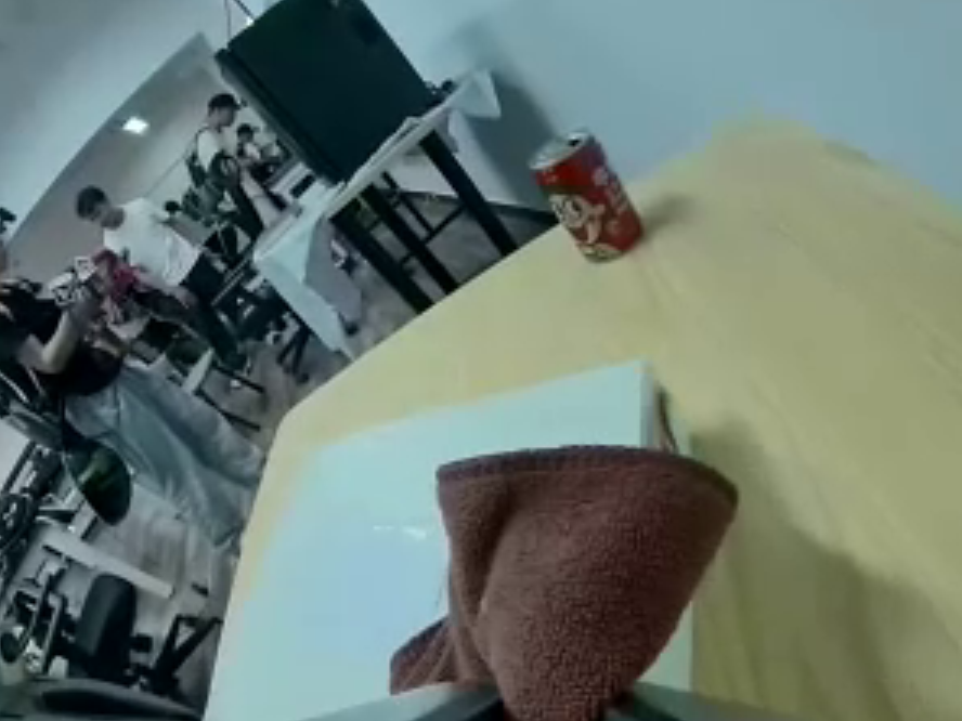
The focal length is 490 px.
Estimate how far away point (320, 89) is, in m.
1.086
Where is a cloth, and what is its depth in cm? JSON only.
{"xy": [580, 550], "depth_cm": 10.1}
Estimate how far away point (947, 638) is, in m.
0.131
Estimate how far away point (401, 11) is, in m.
1.469
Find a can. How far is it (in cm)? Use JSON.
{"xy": [573, 177], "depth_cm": 31.0}
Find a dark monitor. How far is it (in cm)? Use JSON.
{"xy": [329, 79], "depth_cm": 108.5}
